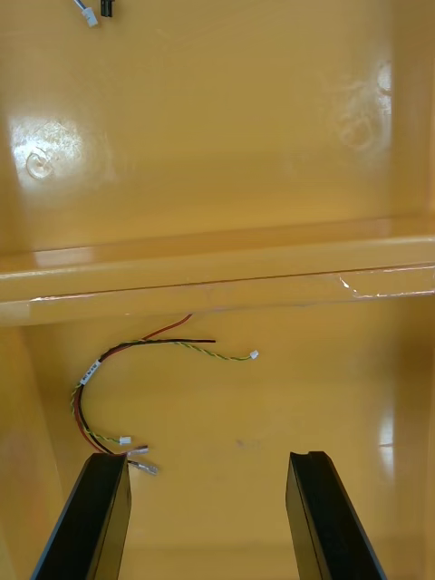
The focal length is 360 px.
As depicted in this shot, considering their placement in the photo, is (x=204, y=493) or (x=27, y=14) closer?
(x=27, y=14)

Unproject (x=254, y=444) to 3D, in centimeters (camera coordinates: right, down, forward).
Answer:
(3.5, 12.2, 28.1)

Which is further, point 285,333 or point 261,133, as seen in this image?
point 285,333

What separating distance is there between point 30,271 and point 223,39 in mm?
179

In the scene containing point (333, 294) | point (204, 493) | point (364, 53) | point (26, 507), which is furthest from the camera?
point (204, 493)

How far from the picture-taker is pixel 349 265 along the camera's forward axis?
0.18 m

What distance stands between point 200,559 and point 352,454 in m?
0.16

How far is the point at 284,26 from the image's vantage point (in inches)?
8.40

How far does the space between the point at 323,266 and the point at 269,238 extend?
0.138ft

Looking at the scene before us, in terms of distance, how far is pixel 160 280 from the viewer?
0.19 metres

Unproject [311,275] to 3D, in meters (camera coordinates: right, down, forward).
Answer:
(0.053, -0.007, 0.186)

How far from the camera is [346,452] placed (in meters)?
0.28

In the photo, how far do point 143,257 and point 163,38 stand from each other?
140 millimetres

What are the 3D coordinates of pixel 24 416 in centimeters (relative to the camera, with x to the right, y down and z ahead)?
(-13.3, 9.1, 25.4)

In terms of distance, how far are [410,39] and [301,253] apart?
0.506 feet

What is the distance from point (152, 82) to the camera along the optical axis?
22.4cm

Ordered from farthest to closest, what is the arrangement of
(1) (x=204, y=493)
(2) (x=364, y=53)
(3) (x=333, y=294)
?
(1) (x=204, y=493) > (2) (x=364, y=53) > (3) (x=333, y=294)

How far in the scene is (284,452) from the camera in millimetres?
282

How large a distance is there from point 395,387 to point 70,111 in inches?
11.77

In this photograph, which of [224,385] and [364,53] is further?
[224,385]

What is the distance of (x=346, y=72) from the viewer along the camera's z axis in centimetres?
21.8

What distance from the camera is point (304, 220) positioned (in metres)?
0.24

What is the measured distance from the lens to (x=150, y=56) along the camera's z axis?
0.722ft
